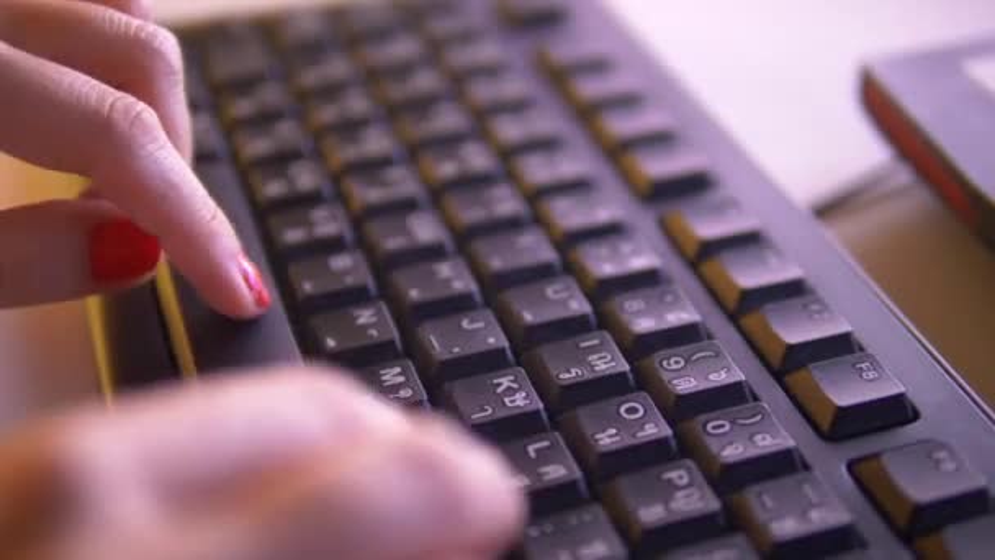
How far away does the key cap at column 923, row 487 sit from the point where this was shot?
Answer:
256 millimeters.
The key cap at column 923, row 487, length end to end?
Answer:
18 millimeters.
